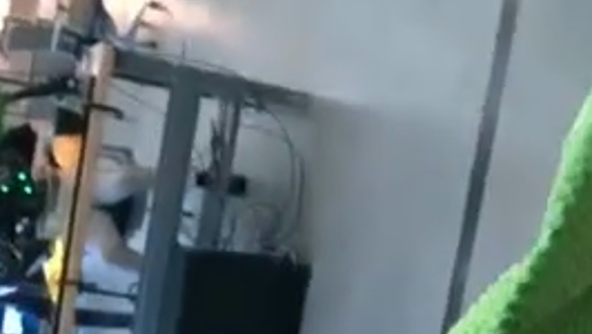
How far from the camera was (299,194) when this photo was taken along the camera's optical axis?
319.8 centimetres

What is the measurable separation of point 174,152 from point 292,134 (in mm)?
549

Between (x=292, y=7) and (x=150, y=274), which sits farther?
(x=292, y=7)

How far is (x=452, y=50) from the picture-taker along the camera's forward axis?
2349 mm

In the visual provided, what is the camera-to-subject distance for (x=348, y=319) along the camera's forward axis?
2660mm

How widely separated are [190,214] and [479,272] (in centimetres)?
167.2

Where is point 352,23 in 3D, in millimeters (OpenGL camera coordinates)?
(241, 574, -3018)

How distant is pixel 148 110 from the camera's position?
11.089 feet

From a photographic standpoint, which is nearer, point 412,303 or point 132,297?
point 412,303

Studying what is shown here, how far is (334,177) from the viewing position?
2.932 meters

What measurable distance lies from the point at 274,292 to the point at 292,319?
0.460 feet

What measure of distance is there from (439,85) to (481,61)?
210 millimetres

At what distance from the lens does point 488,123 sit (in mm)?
2120

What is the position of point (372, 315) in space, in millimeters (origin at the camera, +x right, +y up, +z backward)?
(275, -527, -2522)

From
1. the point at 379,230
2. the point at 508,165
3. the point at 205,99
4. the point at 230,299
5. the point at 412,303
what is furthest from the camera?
the point at 205,99

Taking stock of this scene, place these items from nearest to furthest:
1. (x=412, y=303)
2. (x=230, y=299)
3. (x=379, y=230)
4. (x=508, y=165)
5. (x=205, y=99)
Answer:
(x=508, y=165)
(x=412, y=303)
(x=379, y=230)
(x=230, y=299)
(x=205, y=99)

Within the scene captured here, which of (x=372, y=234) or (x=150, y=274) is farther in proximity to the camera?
(x=150, y=274)

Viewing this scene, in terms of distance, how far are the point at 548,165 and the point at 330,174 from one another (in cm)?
123.1

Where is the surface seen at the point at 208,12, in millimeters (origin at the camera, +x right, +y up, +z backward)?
(-506, 912, -4595)

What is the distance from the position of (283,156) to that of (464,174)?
4.336ft

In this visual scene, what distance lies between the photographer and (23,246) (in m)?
3.341

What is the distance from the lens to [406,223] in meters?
2.431

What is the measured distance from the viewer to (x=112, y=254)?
3.405 meters
